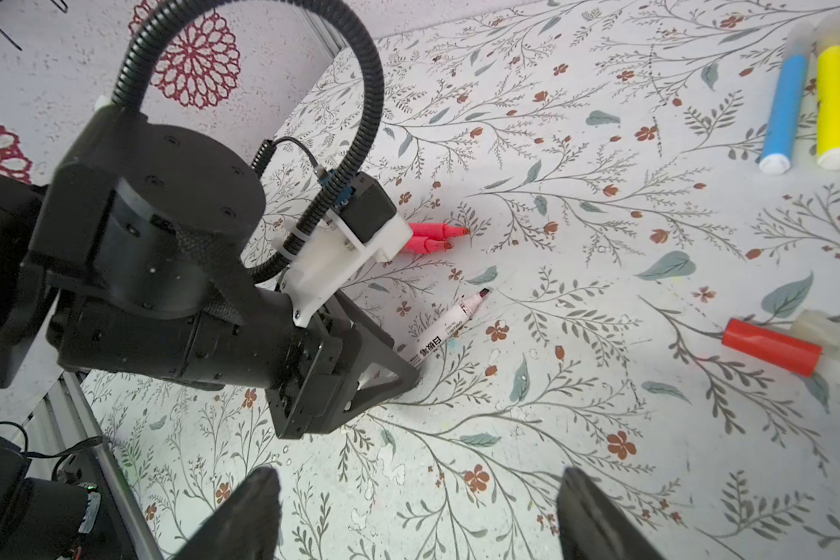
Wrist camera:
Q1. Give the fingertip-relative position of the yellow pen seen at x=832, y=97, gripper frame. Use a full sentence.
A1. Your fingertips get to the yellow pen seen at x=832, y=97 if you move the hand 27.4 cm to the right, 6.2 cm up and 21.2 cm forward.

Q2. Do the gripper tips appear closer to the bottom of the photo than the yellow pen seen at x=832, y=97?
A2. Yes.

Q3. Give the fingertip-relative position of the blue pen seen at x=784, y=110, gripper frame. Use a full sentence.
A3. Your fingertips get to the blue pen seen at x=784, y=110 if you move the hand 25.5 cm to the right, 5.4 cm up and 22.2 cm forward.

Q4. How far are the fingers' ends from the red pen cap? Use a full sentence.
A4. The red pen cap lies roughly 21.4 cm from the fingertips.

